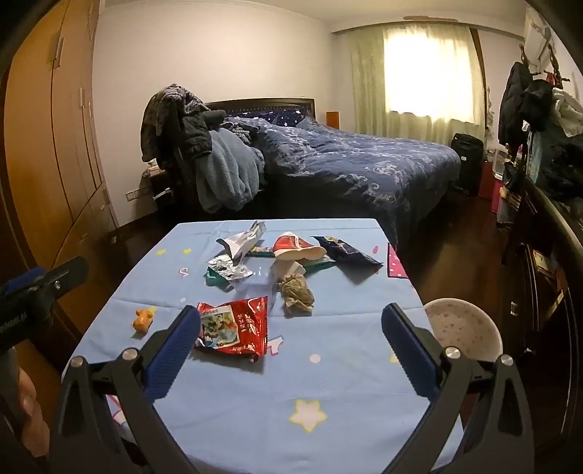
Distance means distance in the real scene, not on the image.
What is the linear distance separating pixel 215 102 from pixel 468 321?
105.88 inches

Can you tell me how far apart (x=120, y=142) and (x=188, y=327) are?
236.6cm

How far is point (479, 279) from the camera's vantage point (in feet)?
3.158

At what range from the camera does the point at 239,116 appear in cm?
208.5

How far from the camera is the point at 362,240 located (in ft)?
1.556

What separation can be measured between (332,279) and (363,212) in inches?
17.75

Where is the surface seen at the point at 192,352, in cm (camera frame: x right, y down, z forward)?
(-13.4, 14.6, 25.3)

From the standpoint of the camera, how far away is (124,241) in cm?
175.9

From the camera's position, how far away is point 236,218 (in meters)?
1.040

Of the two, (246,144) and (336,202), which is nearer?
(336,202)

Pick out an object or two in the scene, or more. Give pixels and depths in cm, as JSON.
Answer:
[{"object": "tipped red paper cup", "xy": [297, 248], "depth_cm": 39.0}, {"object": "red snack packet", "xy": [233, 325], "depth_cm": 26.8}, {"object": "white speckled bin", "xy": [463, 328], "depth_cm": 37.8}, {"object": "silver foil wrapper", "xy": [230, 270], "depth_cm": 38.7}, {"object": "blue-clothed table", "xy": [328, 365], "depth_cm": 23.4}, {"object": "dark blue wrapper", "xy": [346, 252], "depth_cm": 39.9}]

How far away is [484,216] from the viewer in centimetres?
163.4

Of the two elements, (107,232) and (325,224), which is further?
(107,232)

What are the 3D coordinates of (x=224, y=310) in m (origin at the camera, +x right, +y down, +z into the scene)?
(-0.090, 0.090, 0.278)

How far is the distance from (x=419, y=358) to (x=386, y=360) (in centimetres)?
20.3

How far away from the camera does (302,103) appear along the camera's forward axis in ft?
8.910

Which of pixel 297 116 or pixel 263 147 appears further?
pixel 297 116

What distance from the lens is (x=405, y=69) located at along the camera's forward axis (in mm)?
2174
